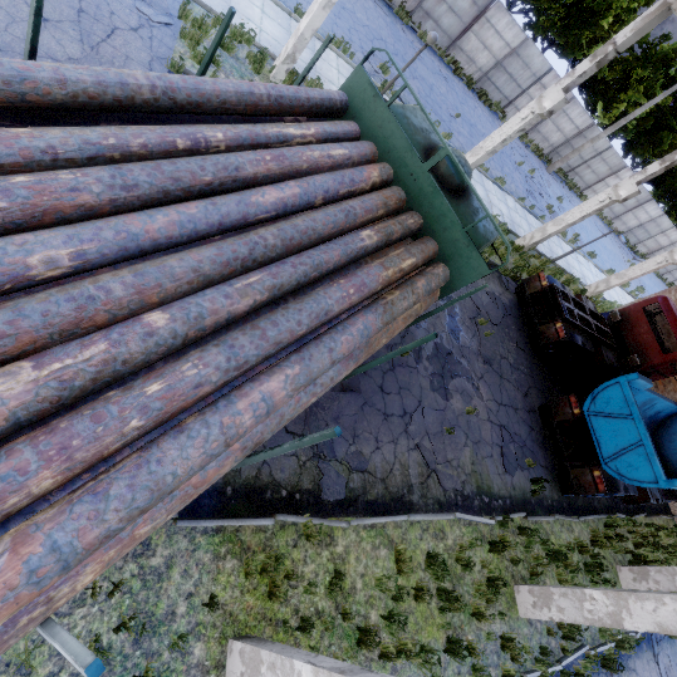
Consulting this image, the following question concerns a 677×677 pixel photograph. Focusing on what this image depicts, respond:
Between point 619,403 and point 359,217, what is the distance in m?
10.4

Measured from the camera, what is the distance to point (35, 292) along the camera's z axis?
248 centimetres

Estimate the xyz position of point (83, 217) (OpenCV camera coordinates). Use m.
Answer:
(-1.75, -0.83, 2.71)

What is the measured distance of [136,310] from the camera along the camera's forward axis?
2.67 m

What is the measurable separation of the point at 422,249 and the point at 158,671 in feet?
19.5

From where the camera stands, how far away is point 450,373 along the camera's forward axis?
1110cm

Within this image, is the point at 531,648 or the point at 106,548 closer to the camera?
the point at 106,548

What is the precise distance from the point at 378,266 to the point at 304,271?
103 cm

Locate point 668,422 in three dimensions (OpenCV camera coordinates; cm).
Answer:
(1180, 296, 1457)

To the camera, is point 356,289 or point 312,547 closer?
point 356,289

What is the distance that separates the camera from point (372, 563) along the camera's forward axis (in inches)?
289

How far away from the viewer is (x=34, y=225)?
8.14 feet

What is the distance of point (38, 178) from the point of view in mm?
2448

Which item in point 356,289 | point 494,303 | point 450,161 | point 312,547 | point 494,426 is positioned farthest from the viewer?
point 494,303

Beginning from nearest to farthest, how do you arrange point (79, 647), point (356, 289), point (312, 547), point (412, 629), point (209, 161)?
point (79, 647), point (209, 161), point (356, 289), point (312, 547), point (412, 629)

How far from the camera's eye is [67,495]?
2.16 m

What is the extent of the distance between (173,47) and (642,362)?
783 inches

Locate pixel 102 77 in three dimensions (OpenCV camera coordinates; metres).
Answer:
(-1.80, -1.99, 2.94)

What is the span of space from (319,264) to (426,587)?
21.9ft

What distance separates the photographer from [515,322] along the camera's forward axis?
15176mm

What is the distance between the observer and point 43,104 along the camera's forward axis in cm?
275

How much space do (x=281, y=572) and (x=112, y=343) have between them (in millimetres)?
4931
